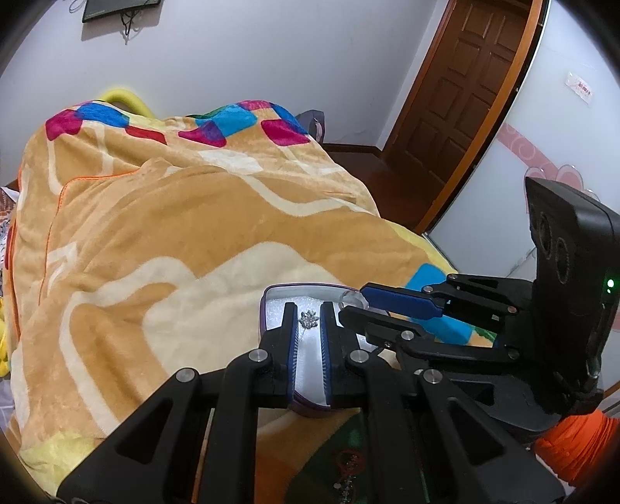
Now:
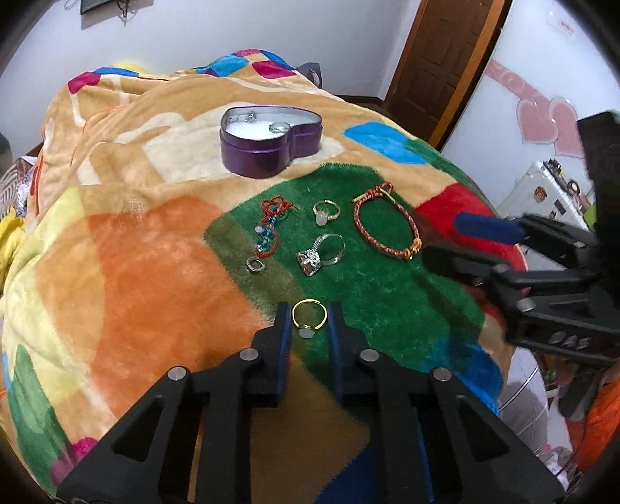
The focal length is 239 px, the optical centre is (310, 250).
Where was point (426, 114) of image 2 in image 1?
[424, 168]
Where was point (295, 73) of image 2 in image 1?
[308, 138]
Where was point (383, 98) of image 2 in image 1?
[381, 148]
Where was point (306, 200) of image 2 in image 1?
hidden
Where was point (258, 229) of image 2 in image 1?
[337, 487]
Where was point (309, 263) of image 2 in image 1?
out of view
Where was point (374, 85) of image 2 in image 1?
[374, 133]
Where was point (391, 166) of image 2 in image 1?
hidden
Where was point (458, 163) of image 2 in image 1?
[458, 230]
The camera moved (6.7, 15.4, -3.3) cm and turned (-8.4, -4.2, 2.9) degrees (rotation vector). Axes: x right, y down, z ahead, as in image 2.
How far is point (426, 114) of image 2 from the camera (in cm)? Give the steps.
Match in image 1: (424, 168)
Lens distortion: too large to triangulate
Estimated depth: about 154.4 cm
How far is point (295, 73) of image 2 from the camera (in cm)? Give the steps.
Match in image 1: (308, 138)
Lens distortion: too large to triangulate
Estimated depth: about 57.7 cm
